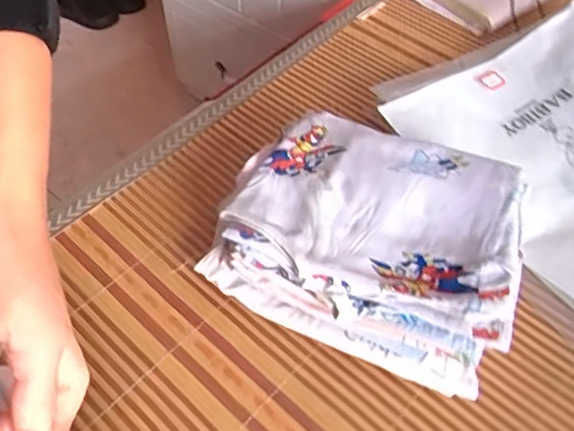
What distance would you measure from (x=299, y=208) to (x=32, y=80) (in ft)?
0.777

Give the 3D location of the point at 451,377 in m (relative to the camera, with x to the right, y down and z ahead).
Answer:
(0.116, 0.115, 0.395)

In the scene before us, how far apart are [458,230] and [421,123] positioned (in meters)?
0.163

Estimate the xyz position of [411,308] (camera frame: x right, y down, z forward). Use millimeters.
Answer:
(84, 63, 377)

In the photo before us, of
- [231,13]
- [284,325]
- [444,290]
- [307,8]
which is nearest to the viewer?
[444,290]

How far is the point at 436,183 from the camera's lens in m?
0.434

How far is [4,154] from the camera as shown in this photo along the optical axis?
0.221m

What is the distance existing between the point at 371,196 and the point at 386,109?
0.503ft

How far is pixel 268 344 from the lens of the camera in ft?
1.412

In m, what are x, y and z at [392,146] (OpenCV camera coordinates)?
(0.086, -0.056, 0.455)

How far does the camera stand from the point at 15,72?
0.740 ft

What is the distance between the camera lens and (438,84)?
574 mm

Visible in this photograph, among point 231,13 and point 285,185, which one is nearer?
point 285,185

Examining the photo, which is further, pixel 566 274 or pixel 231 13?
pixel 231 13

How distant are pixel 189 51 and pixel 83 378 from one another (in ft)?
2.933

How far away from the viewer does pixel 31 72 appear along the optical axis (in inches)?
9.11

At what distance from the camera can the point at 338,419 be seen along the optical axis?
396 millimetres

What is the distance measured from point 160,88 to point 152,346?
3.199 ft

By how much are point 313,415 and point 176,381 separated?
10.3cm

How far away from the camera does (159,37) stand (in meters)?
1.316

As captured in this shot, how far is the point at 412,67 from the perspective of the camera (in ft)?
2.069

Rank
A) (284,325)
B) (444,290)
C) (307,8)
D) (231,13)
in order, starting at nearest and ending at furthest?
(444,290) → (284,325) → (307,8) → (231,13)
